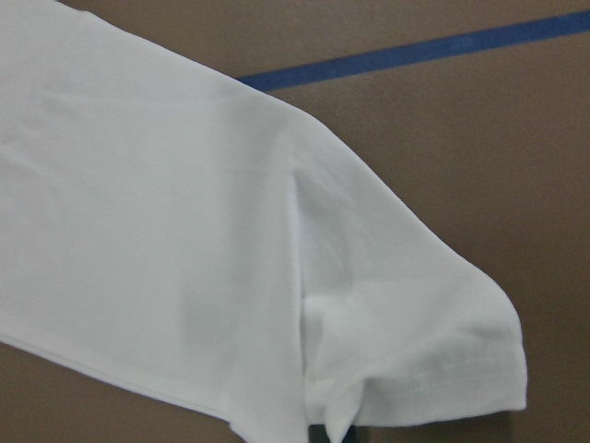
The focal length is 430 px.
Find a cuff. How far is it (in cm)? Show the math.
Pixel: (415, 369)
Opposite edges: (325, 406), (526, 369)
Size in pixels = √((526 − 325)² + (406 − 369)²) = 204 px
Actual size ≈ 8.1 cm
Distance from the camera = focal length × actual size / size in pixels = 430 × 8.1 / 204 = 17.1 cm
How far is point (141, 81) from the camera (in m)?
0.225
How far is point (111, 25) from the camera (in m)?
0.233
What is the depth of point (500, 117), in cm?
19.5
